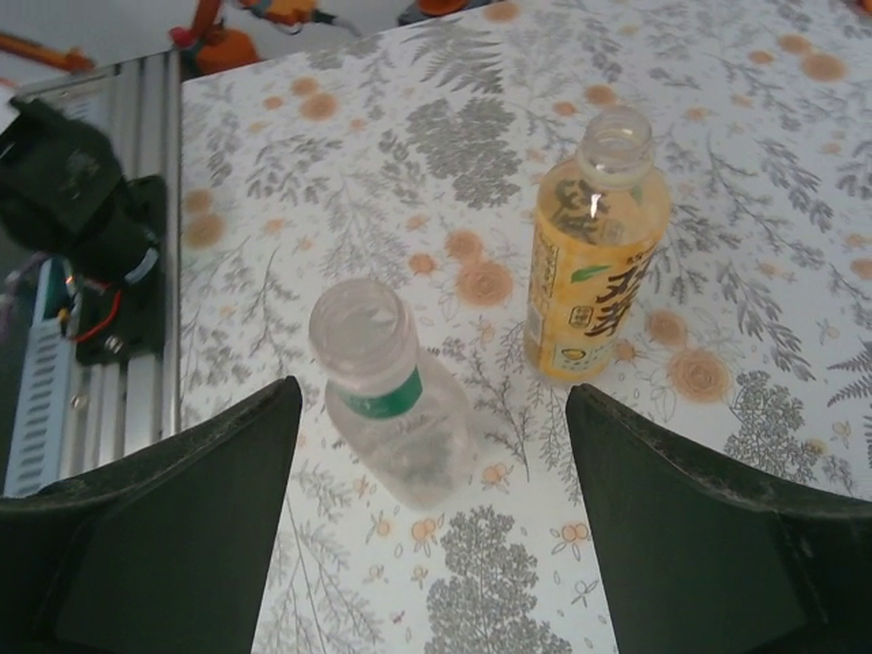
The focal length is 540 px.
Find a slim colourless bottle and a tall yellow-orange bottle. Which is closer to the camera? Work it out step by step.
Slim colourless bottle: pixel (382, 388), depth ≈ 20.8 cm
Tall yellow-orange bottle: pixel (594, 259), depth ≈ 24.5 cm
Compare the depths: 20.8 < 24.5
Closer: slim colourless bottle
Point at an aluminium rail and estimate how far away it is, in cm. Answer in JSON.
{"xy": [151, 130], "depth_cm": 57.4}
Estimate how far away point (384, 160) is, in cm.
51.5
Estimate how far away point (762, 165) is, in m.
0.463
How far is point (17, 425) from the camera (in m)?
0.420
